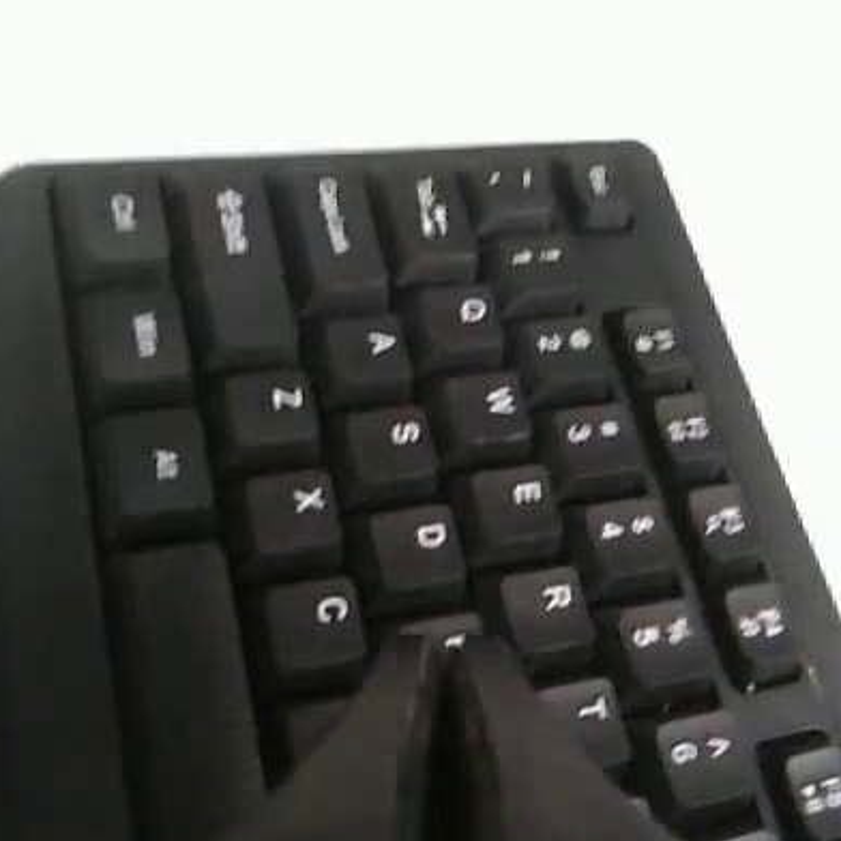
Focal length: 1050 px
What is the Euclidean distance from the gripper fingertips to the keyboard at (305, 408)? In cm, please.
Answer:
7.9 cm
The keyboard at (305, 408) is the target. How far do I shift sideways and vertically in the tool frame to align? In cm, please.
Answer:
left 2.2 cm, up 2.1 cm
